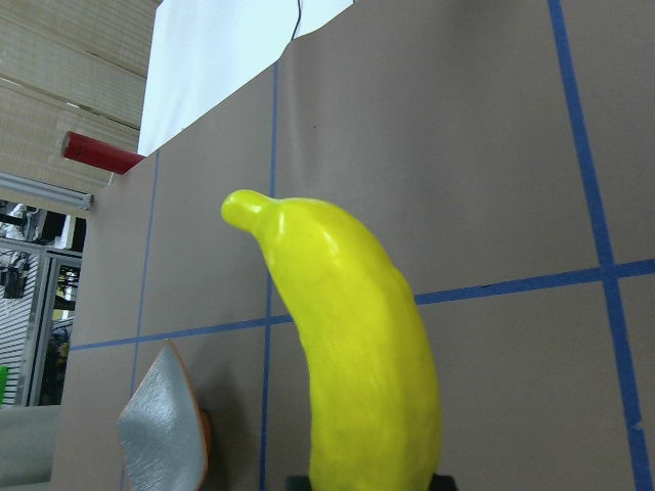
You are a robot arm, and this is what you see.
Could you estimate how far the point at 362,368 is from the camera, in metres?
About 0.133 m from the camera.
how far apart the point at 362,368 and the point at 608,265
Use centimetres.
Approximately 29.9 cm.
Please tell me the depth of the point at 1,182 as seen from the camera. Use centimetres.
The depth is 104.5 cm.
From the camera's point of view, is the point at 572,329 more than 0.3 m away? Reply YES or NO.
YES.
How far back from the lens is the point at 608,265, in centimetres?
Depth: 35.4 cm.
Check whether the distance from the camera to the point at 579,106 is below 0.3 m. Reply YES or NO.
NO.
